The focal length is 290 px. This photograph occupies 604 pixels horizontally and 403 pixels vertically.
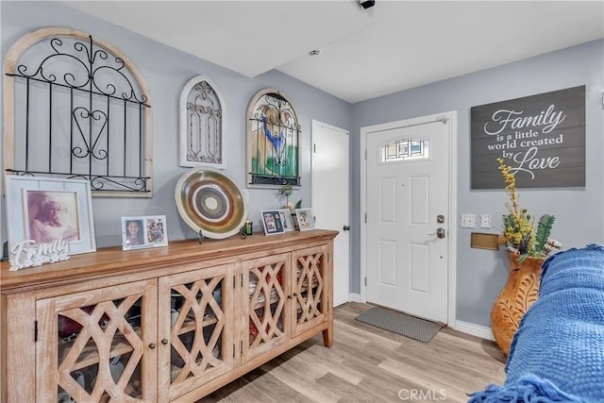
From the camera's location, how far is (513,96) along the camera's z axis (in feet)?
8.09

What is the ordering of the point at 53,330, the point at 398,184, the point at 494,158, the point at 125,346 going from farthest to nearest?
the point at 398,184 → the point at 494,158 → the point at 125,346 → the point at 53,330

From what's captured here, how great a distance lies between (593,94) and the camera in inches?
84.3

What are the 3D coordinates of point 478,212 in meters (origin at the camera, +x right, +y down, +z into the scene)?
(1.60, 0.10, 2.64)

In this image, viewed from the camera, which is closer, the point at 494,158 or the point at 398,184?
the point at 494,158

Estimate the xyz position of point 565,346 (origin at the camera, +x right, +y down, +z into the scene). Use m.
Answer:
(0.47, 0.26, 0.52)

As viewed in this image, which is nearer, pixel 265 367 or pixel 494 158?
pixel 265 367

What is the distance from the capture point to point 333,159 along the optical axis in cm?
325

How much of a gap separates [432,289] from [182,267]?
244 centimetres

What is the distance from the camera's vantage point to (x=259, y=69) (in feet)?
7.18

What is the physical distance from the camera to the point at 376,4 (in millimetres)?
1689

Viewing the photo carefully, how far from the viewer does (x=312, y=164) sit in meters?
3.00

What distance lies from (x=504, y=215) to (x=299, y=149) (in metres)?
1.89

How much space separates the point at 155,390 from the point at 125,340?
0.31m

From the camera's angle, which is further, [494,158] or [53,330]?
[494,158]

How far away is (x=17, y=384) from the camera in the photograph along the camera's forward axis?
1.04m

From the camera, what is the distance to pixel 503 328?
2234 millimetres

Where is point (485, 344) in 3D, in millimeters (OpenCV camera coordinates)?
(1570, 1219, 2492)

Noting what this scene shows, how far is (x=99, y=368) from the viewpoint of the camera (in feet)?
4.11

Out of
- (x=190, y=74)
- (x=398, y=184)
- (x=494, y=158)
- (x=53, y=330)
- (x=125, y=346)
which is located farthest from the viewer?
(x=398, y=184)

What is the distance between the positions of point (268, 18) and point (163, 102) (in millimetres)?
852

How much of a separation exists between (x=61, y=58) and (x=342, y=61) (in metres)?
1.89

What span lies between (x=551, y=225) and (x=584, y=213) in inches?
10.0
